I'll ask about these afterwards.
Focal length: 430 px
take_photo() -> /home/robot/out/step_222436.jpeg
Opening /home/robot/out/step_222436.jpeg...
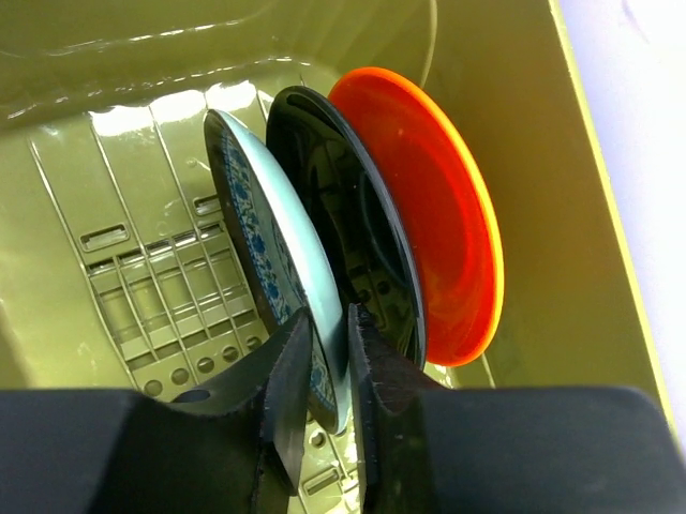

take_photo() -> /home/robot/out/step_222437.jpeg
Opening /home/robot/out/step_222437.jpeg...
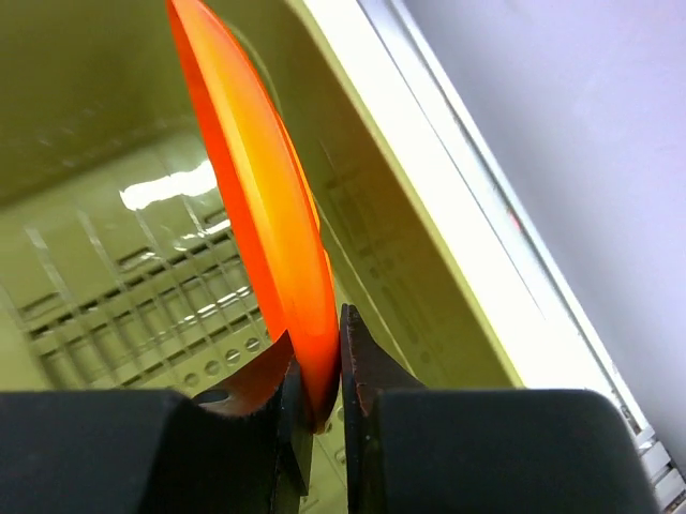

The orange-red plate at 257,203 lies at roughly 86 mm from the camera.
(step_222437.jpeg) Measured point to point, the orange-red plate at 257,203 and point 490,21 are 326 mm apart.
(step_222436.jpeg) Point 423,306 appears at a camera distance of 143 mm.
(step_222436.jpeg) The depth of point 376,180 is 137 mm.
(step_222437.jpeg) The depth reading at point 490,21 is 327 mm.
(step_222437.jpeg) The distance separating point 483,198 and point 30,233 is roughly 347 mm.
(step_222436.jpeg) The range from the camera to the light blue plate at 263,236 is 212 mm.
